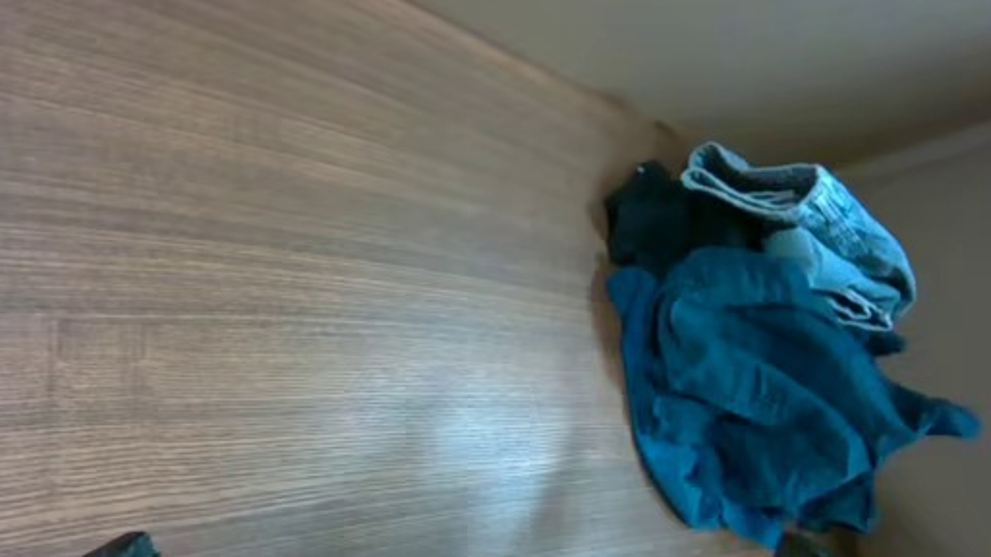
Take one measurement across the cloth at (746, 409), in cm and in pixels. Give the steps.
Physical size ≈ 23.1 cm
Edge pixels: (669, 500), (832, 309)
Size in pixels = √((832 − 669)² + (500 − 309)²) = 251 px
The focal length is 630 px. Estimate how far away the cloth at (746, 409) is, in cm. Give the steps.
Distance = focal length × physical size / size in pixels = 630 × 23.1 / 251 = 58.0 cm
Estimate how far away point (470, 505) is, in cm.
43.0
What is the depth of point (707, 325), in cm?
55.6
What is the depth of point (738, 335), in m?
0.56
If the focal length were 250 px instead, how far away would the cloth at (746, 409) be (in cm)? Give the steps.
Distance = focal length × physical size / size in pixels = 250 × 23.1 / 251 = 23.0 cm
